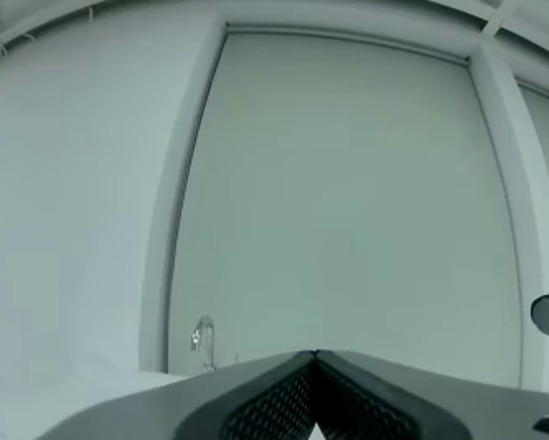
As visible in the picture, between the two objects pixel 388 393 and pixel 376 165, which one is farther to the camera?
pixel 376 165

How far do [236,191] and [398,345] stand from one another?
84.7cm

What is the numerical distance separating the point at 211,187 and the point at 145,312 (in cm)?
51.1

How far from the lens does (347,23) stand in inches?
44.45

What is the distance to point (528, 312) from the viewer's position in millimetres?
708

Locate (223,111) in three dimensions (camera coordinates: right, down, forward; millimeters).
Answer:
(-237, -484, 1080)

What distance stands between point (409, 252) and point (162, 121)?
3.582 feet

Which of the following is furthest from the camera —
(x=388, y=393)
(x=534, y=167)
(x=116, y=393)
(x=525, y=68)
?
(x=525, y=68)

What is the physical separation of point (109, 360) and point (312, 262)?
2.542ft

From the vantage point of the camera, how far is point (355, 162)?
3.221 feet

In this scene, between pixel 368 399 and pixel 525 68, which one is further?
pixel 525 68

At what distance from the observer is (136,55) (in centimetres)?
104.9

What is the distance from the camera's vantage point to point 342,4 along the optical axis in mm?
1046

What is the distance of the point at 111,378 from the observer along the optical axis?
64.9 cm

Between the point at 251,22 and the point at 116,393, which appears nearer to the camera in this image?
the point at 116,393

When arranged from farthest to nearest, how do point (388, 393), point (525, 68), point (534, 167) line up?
point (525, 68)
point (534, 167)
point (388, 393)

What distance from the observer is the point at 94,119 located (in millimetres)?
957

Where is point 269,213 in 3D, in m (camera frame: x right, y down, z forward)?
(-0.019, -0.025, 0.943)

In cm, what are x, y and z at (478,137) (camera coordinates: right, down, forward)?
(104.2, -44.7, 100.1)

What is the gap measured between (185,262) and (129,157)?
0.45 metres

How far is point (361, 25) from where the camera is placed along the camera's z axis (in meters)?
1.12

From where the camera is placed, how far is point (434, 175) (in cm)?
95.3

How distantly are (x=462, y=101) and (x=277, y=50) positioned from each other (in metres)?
1.04
